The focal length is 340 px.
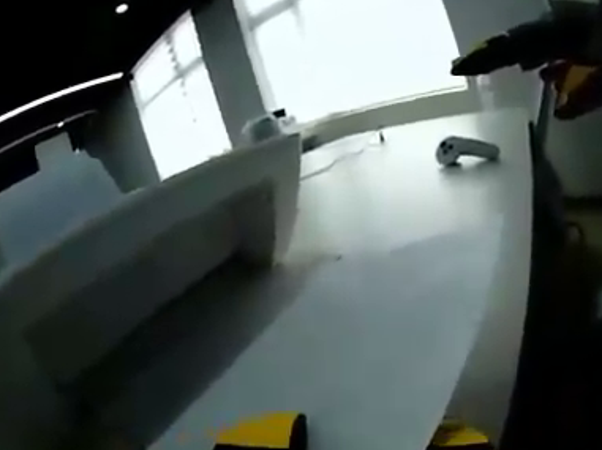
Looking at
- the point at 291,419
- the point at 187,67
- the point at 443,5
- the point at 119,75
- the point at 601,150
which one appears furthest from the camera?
the point at 119,75

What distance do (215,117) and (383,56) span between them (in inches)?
80.84

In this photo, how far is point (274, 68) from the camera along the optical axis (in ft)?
9.280

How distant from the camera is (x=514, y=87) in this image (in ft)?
5.423

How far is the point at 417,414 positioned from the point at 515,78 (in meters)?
2.218

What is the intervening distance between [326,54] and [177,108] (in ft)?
7.452

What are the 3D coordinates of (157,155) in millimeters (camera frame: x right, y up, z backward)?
(-2176, 1080, -4653)

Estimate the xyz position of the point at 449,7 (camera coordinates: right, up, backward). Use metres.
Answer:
(0.898, 1.461, -1.682)

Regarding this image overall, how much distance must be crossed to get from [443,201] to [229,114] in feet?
10.548

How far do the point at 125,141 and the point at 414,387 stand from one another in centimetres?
590.0

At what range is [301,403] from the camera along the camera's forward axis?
0.135 m

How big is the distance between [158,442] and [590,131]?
7.718 ft

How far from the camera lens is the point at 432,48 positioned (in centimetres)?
194.5

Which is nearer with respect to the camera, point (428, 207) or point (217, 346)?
point (217, 346)

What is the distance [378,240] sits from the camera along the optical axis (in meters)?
0.368

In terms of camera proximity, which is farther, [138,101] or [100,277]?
[138,101]

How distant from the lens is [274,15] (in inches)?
101.13

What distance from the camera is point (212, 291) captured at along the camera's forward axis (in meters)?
0.350

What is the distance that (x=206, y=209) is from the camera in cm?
25.5

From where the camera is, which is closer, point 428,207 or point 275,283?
point 275,283

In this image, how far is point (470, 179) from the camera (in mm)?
482

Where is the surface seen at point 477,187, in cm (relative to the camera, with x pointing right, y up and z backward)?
(25.3, 6.0, -43.4)

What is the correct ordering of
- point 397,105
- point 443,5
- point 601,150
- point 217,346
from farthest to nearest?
1. point 397,105
2. point 443,5
3. point 601,150
4. point 217,346
